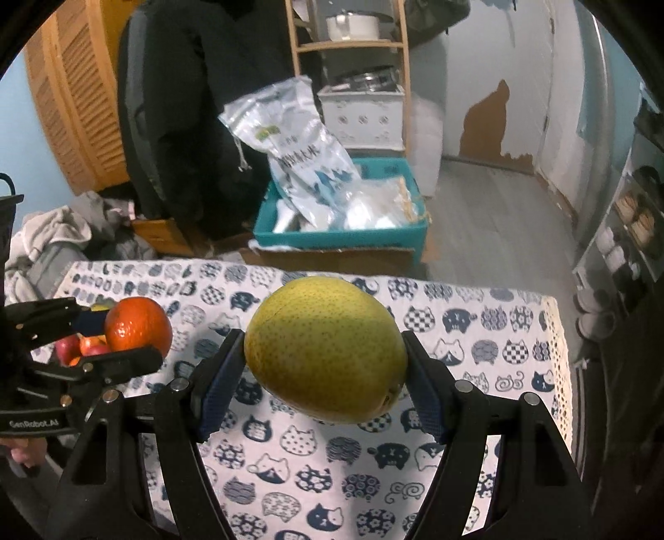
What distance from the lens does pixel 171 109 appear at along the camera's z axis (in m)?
0.42

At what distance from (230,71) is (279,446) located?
697mm

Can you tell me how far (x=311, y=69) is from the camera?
63.2 centimetres

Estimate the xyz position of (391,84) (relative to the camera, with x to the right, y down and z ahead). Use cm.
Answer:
(20.5, -53.5, 58.1)

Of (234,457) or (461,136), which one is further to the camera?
(461,136)

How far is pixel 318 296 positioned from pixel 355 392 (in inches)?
1.49

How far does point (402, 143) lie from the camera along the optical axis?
0.60 m

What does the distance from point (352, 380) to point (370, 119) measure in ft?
2.16

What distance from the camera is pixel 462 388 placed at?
68 mm

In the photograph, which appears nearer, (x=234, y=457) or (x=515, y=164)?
(x=234, y=457)

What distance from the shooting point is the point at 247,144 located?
461 mm

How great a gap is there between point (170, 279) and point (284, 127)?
391 mm

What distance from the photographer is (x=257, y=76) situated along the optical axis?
1.542ft

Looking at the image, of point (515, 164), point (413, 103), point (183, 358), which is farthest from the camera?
point (515, 164)

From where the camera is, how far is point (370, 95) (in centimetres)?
51.7

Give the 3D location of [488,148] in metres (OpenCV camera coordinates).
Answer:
(1.015, -0.730, 1.181)

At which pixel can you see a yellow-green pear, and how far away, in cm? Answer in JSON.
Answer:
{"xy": [325, 349], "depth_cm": 8.2}

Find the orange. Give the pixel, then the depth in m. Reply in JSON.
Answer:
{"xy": [139, 324], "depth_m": 0.119}

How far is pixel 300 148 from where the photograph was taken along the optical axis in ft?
1.74
